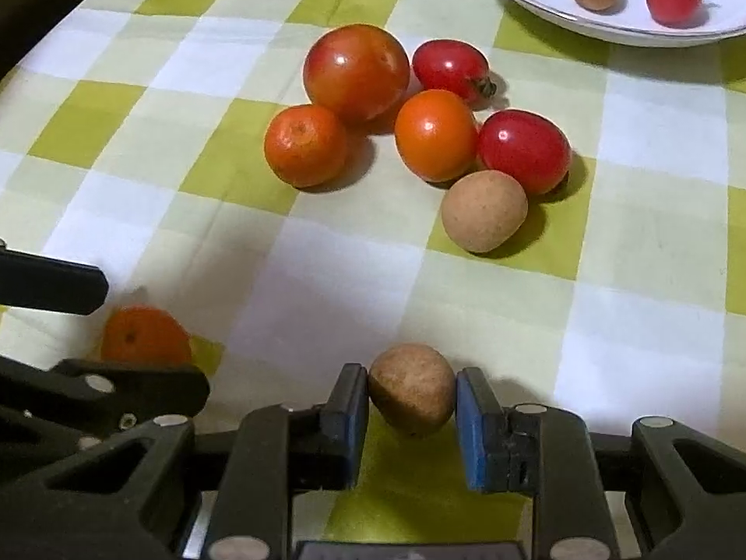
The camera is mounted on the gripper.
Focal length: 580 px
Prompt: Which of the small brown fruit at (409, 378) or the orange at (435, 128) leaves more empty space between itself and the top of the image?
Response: the small brown fruit

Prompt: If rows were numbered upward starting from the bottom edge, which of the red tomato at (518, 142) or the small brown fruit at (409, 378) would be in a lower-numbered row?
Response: the small brown fruit

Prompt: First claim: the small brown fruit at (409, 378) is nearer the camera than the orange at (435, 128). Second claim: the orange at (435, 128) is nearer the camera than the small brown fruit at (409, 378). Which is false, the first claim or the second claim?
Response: the second claim

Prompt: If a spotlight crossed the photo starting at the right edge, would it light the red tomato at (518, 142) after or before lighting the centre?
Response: before

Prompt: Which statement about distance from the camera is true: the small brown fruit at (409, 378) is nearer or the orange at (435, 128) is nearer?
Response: the small brown fruit is nearer

